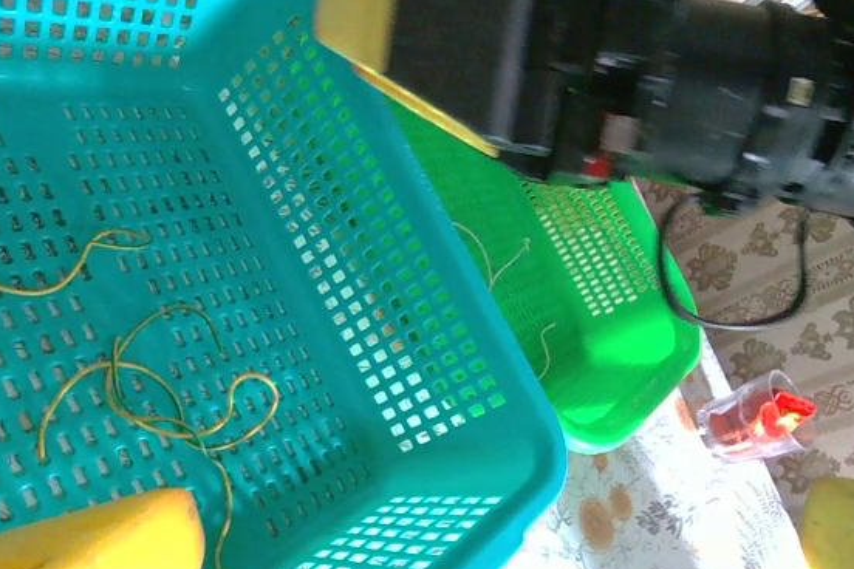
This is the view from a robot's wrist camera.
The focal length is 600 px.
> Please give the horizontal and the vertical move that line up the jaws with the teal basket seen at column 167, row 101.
Move the gripper 19.7 cm to the left and 1.9 cm up.
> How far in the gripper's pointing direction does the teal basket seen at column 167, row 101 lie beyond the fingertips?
Approximately 30.8 cm.
